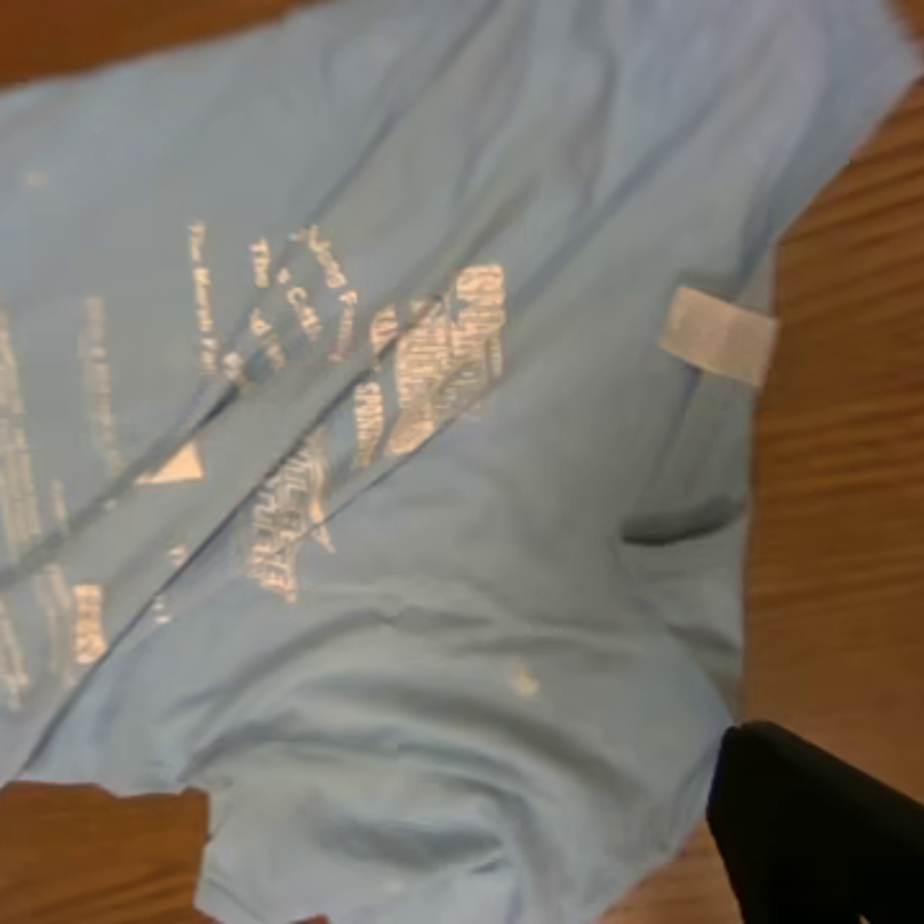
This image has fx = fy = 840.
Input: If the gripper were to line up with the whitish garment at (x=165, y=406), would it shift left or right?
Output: Left
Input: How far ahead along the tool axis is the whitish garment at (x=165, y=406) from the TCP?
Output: 31.2 cm
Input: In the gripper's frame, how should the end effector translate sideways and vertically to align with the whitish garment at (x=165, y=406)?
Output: 9.3 cm left, 7.6 cm down
